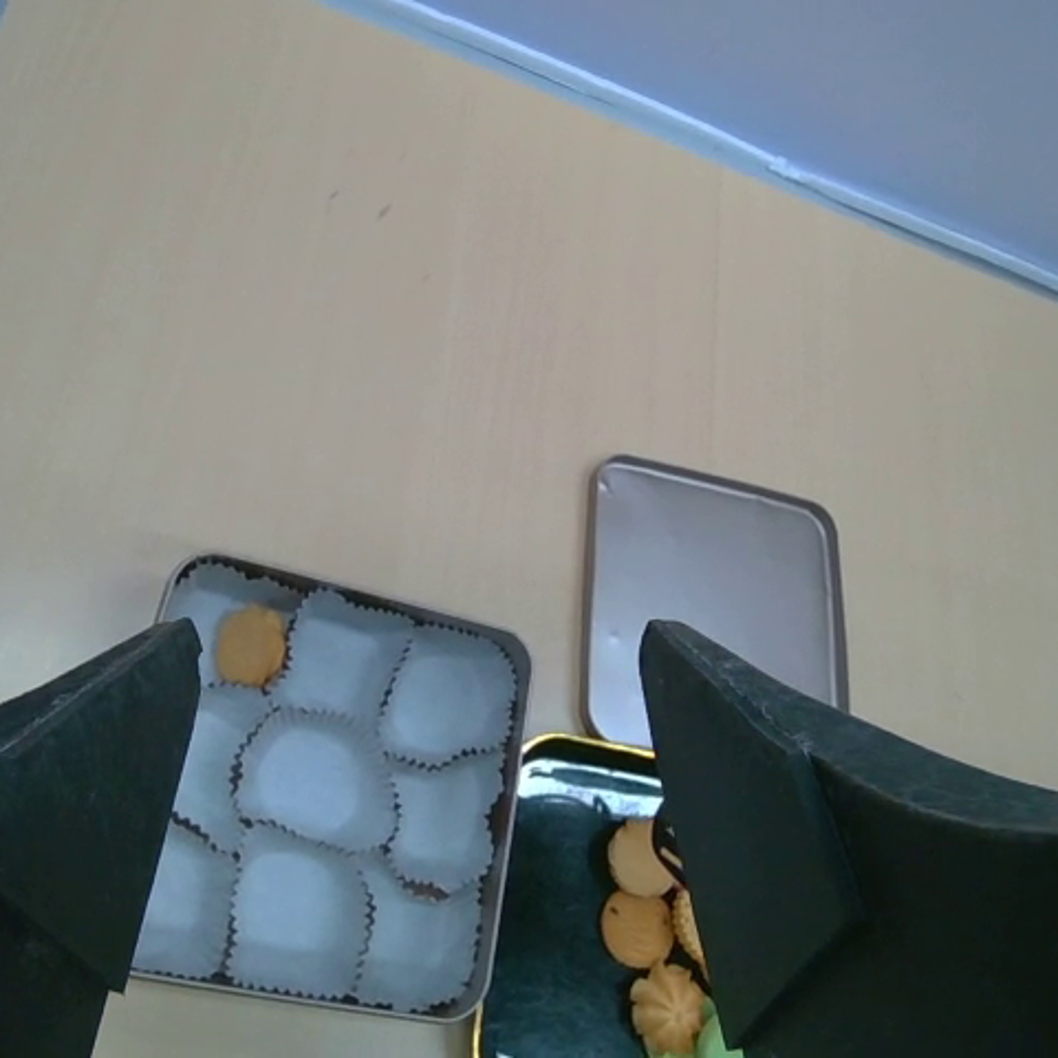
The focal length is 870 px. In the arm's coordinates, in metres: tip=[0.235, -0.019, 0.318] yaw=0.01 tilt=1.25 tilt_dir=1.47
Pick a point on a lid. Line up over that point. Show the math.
Lid: pixel (719, 556)
Where the gripper would land: (258, 774)
Offset right in the picture: about 0.283 m
Offset up in the picture: about 0.142 m
Picture right, in the arm's axes = (cos(yaw), sin(yaw)) = (cos(0.01), sin(0.01)) = (1.000, 0.010)
Picture up, in the arm's axes = (-sin(yaw), cos(yaw)) = (-0.010, 1.000)
Move = offset right * picture right + offset up * picture up = 0.283 * (1.000, 0.010) + 0.142 * (-0.010, 1.000) = (0.282, 0.145) m
Target = tip + move = (0.235, -0.019) + (0.282, 0.145) = (0.517, 0.126) m
Length of the move = sqrt(0.282^2 + 0.145^2) = 0.317 m
Lined up already (within 0.02 m)? 0.317 >= 0.02, so no
